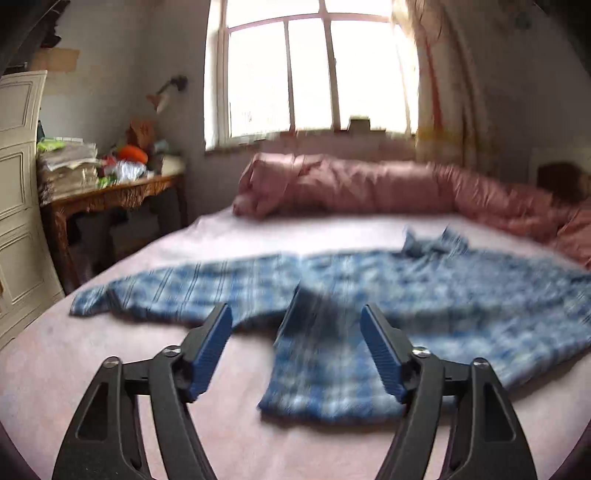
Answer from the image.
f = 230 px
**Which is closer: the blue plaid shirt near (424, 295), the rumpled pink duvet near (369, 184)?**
Should be the blue plaid shirt.

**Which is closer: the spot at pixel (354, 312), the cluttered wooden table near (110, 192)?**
Should be the spot at pixel (354, 312).

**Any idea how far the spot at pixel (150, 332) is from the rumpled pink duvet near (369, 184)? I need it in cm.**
approx 85.1 centimeters

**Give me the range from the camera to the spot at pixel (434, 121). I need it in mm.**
Somewhere near 860 millimeters.

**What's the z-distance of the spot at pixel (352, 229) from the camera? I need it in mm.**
It's roughly 664 millimeters from the lens.

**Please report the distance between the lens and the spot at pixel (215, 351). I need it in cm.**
I'd say 8.6 centimeters.

